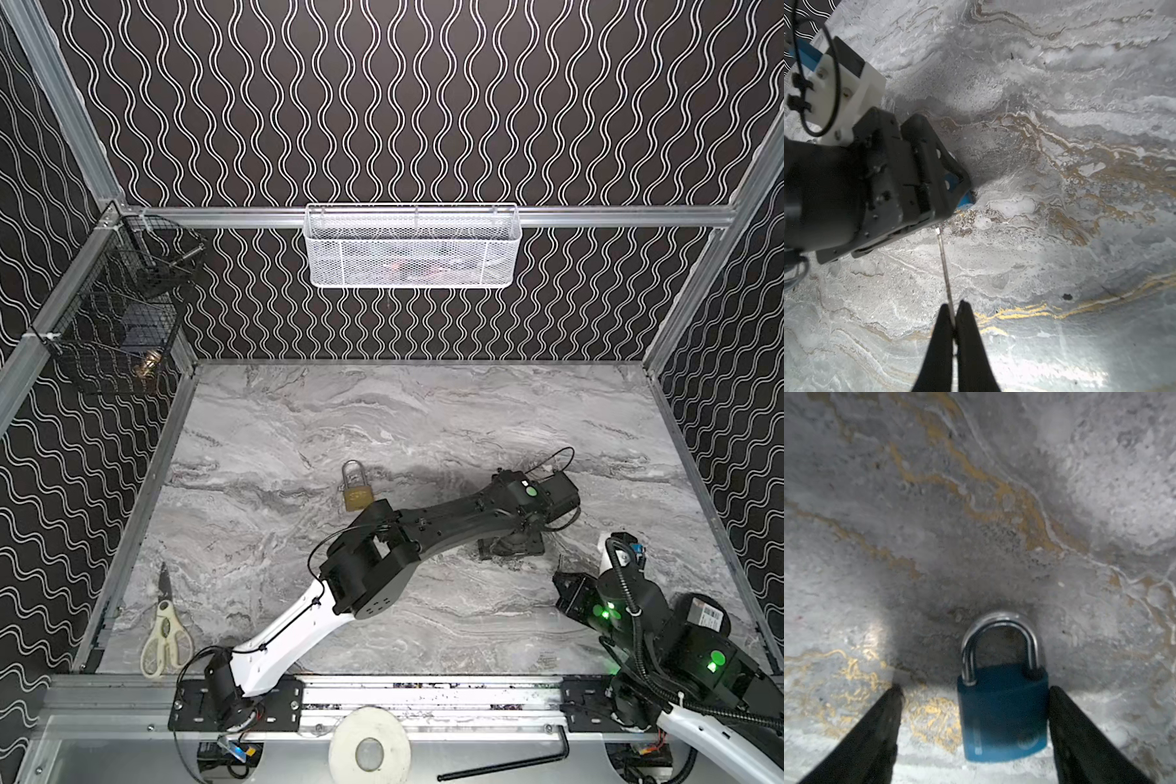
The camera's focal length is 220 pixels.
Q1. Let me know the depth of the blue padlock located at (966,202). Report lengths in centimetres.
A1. 19.7

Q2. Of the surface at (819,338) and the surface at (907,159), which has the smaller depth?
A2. surface at (907,159)

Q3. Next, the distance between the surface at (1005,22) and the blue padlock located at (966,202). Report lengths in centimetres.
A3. 17.4

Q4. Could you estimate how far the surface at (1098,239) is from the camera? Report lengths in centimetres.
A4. 15.6

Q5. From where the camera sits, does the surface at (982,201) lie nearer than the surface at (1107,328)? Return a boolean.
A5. false

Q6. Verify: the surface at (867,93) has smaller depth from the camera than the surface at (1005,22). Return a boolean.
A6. true

